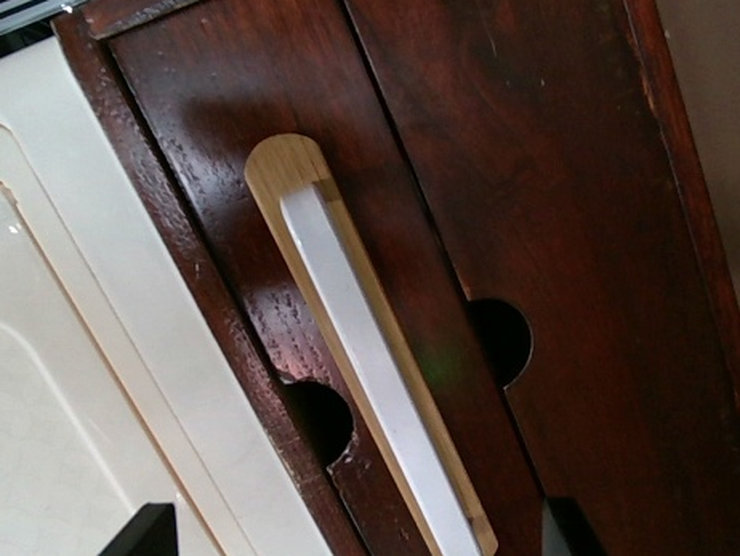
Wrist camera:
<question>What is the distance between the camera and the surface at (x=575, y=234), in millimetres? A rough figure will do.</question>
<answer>253</answer>
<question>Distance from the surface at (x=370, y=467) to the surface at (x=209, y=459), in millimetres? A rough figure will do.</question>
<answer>68</answer>
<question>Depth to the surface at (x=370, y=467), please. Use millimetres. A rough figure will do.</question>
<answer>268</answer>
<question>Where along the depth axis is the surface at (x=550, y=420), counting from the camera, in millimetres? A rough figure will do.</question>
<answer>269</answer>
